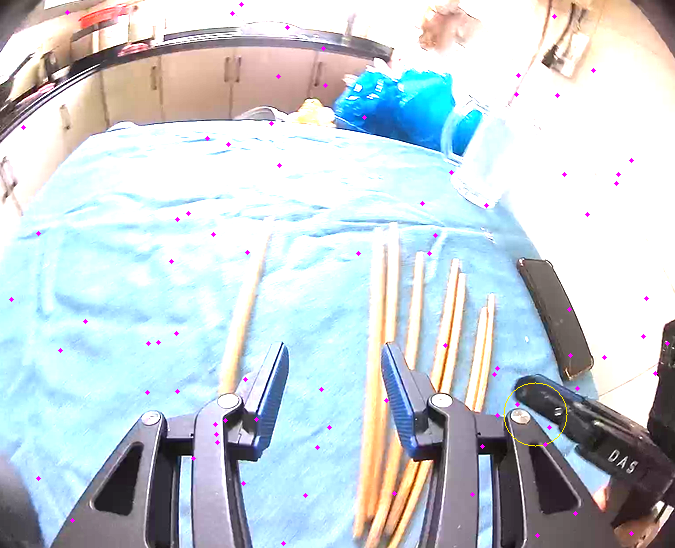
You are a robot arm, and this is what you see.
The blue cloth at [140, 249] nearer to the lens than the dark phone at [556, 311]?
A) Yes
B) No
A) Yes
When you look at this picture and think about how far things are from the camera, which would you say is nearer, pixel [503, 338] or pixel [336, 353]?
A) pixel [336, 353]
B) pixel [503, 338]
A) pixel [336, 353]
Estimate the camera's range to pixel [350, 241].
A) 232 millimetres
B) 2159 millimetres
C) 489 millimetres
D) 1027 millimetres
A) 232 millimetres
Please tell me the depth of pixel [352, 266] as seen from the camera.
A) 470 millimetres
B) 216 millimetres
B) 216 millimetres
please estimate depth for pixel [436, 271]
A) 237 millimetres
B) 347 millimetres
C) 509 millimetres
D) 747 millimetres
A) 237 millimetres
